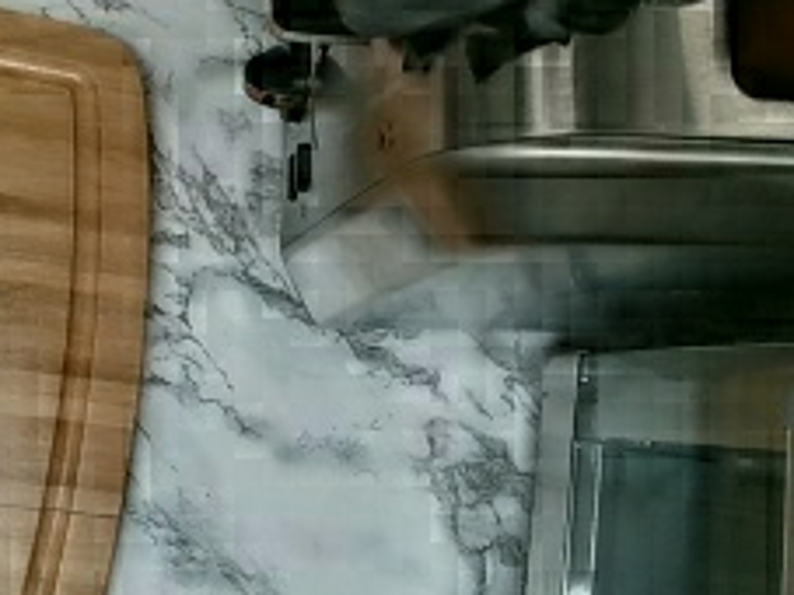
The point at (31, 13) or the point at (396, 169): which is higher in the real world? The point at (396, 169)
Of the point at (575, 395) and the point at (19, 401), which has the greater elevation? The point at (575, 395)
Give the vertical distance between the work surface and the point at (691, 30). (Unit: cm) 18.8 centimeters
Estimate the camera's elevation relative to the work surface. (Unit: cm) 39.1 centimeters
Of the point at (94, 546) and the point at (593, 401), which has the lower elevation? The point at (94, 546)
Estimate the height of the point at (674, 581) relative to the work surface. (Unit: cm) 5.3 centimeters
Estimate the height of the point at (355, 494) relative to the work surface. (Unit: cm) 0.0 centimeters
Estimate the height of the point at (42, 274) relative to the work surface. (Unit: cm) 1.8 centimeters
